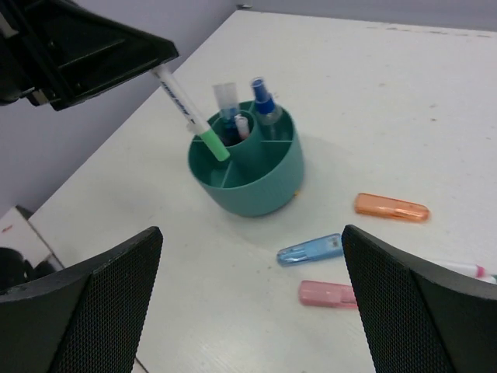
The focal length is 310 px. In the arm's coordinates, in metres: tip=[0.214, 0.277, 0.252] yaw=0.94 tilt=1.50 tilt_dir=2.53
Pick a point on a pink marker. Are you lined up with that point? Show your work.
Pink marker: pixel (321, 294)
Where the gripper would land if lowered vertically: (324, 327)
Gap right in the image ≈ 0.003 m
Gap up in the image ≈ 0.032 m
Image right, in the arm's axes = (cos(yaw), sin(yaw)) = (cos(0.94), sin(0.94)) = (0.590, 0.808)
Image up, in the arm's axes = (-sin(yaw), cos(yaw)) = (-0.808, 0.590)
Move = gap right × image right + gap up × image up = 0.003 × (0.590, 0.808) + 0.032 × (-0.808, 0.590) = (-0.024, 0.021) m
New position = tip + move = (0.214, 0.277) + (-0.024, 0.021) = (0.190, 0.298) m
Length of the move = √((-0.024)² + 0.021²) = 0.032 m
Lined up (within 0.02 m)? 0.032 ≥ 0.02, so no
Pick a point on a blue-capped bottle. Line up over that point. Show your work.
Blue-capped bottle: pixel (268, 112)
Where the gripper would land if lowered vertically: (324, 327)
Gap right in the image ≈ -0.020 m
Gap up in the image ≈ 0.219 m
Image right, in the arm's axes = (cos(yaw), sin(yaw)) = (cos(0.94), sin(0.94)) = (0.590, 0.808)
Image up, in the arm's axes = (-sin(yaw), cos(yaw)) = (-0.808, 0.590)
Move = gap right × image right + gap up × image up = -0.020 × (0.590, 0.808) + 0.219 × (-0.808, 0.590) = (-0.189, 0.113) m
New position = tip + move = (0.214, 0.277) + (-0.189, 0.113) = (0.025, 0.390) m
Length of the move = √((-0.189)² + 0.113²) = 0.220 m
Already lined up (within 0.02 m)? 0.220 ≥ 0.02, so no
